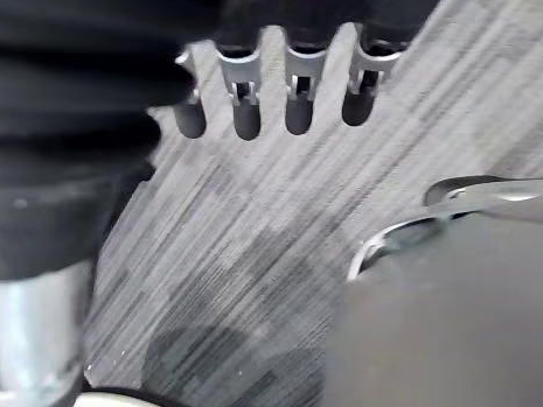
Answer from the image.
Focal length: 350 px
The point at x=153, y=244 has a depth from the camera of 0.820 m.
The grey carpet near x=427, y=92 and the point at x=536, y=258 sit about 0.446 m from each other.
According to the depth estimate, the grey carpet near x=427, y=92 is 0.564 m from the camera.
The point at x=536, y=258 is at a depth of 0.182 m.
